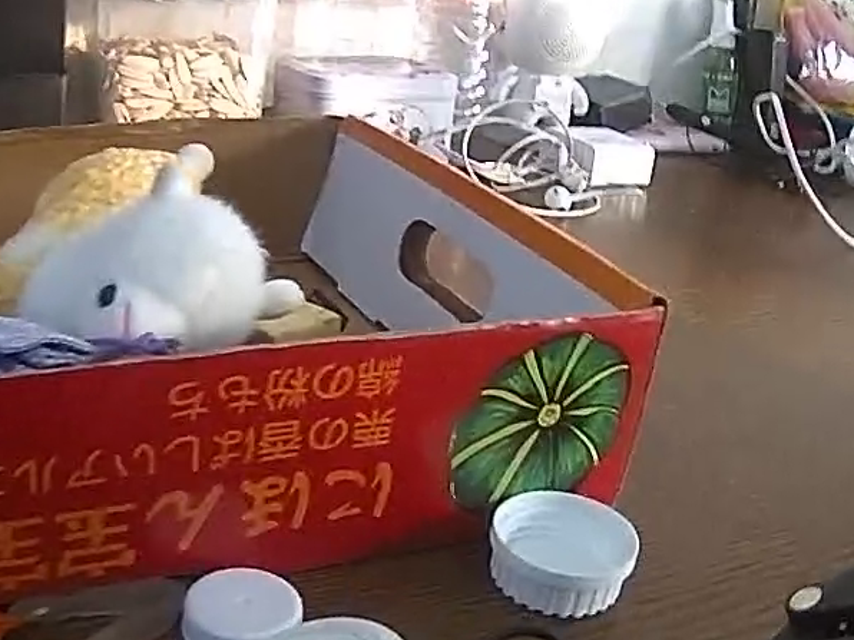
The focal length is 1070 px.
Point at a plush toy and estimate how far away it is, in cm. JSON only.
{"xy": [174, 262], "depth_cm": 27.2}
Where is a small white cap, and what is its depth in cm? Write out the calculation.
Position in the image: (238, 612)
Edge pixels: (183, 638), (286, 580)
Apparent size = √((286 - 183)² + (638 - 580)²) = 118 px
Real size ≈ 3.0 cm
Depth = focal length · real size / apparent size = 1070 · 3.0 / 118 = 27.2 cm
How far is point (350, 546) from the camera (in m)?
0.288
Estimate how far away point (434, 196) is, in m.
0.402
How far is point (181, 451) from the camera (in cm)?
25.0
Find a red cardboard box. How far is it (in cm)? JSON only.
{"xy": [493, 360], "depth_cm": 27.1}
